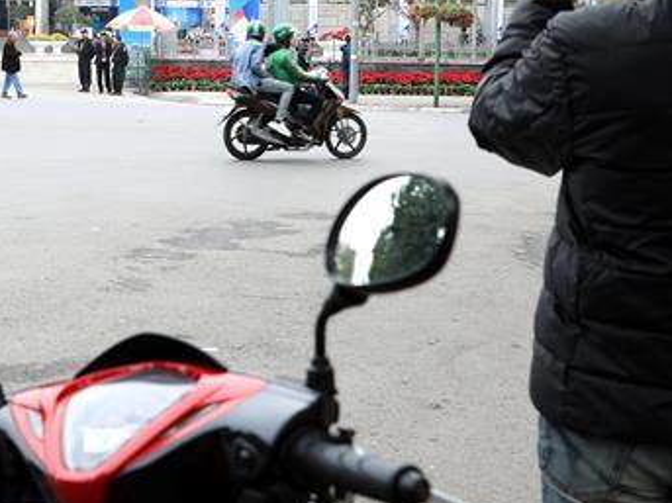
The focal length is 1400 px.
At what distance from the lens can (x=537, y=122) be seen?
2124mm

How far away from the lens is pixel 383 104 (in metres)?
33.4

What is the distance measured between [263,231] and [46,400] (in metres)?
8.80

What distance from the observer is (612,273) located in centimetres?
209

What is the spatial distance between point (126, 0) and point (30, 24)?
23139 millimetres

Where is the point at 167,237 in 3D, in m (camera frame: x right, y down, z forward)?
(-1.19, -0.10, 9.83)

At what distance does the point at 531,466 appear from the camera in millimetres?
4925

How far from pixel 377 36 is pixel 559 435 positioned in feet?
170

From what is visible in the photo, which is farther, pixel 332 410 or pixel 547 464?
pixel 547 464

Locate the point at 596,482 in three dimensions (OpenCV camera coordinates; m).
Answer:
(0.38, 0.34, 2.13)

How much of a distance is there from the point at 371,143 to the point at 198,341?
1318 cm

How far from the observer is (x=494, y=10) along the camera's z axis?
60.6 metres

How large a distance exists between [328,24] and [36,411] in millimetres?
69522

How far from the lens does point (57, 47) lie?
5317 cm

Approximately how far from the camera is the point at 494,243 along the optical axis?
1016cm

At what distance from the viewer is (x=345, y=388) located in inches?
228

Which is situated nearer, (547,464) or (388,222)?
(388,222)

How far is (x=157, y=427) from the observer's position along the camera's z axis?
1.40 m

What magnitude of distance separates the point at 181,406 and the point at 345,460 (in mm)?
174

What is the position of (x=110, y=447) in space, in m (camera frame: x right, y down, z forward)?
(-0.23, 0.20, 1.41)
